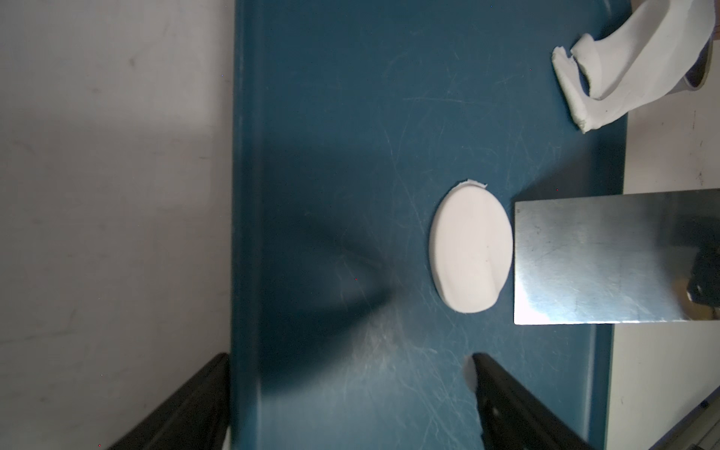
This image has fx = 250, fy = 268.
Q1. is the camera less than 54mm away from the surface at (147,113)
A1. no

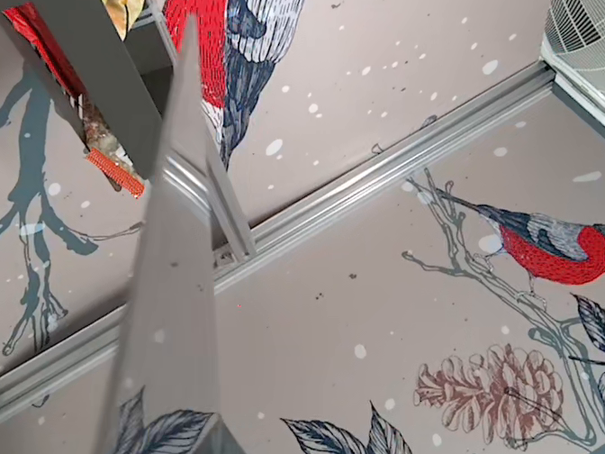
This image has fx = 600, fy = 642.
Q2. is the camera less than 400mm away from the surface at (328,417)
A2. no

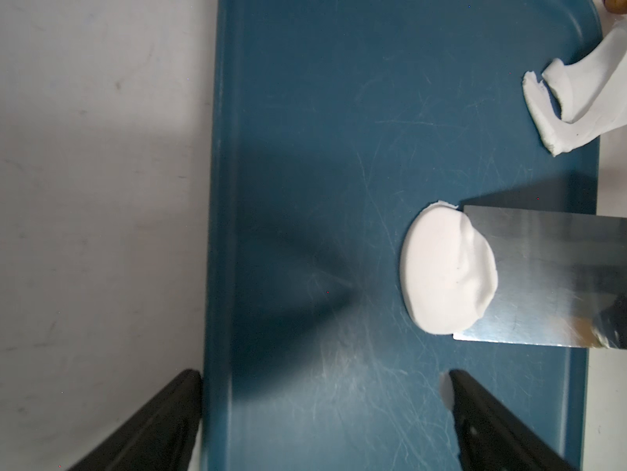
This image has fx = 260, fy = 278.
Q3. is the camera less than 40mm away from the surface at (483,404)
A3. no

